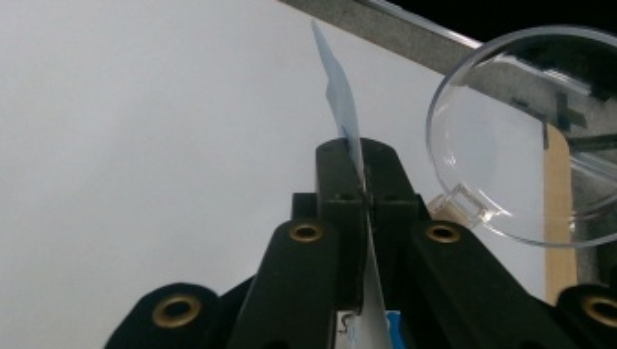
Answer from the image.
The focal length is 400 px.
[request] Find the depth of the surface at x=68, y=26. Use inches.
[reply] around 11.5in
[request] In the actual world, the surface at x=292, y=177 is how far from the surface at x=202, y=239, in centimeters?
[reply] around 7.3cm
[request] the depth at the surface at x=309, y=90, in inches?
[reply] around 12.5in
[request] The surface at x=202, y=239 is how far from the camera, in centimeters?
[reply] around 23.8cm
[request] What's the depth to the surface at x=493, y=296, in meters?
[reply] around 0.060m
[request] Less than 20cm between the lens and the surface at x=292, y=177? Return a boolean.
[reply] false
